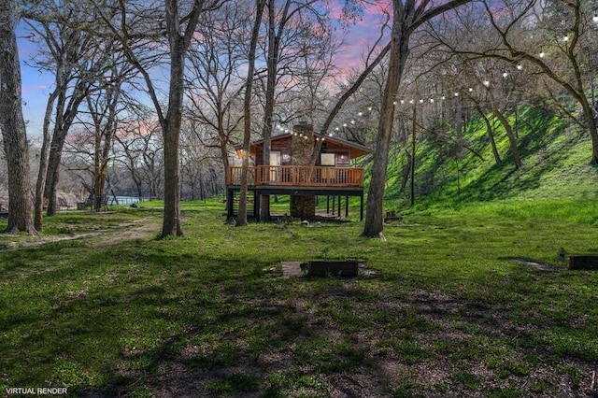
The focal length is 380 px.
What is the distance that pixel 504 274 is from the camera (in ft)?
23.1

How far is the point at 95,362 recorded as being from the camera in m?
3.54

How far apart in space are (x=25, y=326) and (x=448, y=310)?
203 inches

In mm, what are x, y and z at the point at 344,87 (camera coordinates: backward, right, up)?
(-39812, 4782, 11783)

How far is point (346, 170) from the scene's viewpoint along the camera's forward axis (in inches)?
779

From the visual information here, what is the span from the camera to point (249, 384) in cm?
318

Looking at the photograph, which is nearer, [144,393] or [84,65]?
[144,393]

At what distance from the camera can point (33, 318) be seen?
15.0 feet

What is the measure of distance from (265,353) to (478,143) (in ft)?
116

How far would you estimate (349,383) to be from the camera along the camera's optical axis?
10.6 ft

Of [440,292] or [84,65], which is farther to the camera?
[84,65]

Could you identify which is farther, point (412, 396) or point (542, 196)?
point (542, 196)

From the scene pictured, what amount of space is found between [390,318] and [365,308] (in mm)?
421

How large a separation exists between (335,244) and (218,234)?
14.2 ft

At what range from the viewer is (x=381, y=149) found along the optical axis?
40.7ft

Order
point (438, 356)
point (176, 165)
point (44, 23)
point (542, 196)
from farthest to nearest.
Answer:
point (542, 196)
point (44, 23)
point (176, 165)
point (438, 356)

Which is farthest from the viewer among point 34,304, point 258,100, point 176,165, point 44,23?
point 258,100

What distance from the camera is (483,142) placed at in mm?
33812

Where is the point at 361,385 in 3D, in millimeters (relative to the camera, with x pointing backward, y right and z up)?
(-3199, 527, -1581)

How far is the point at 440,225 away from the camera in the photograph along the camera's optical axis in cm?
1670

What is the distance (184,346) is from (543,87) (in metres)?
29.3

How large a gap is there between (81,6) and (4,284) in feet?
34.1

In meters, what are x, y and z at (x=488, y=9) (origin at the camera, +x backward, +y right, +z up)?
(-13.14, 6.59, 6.59)
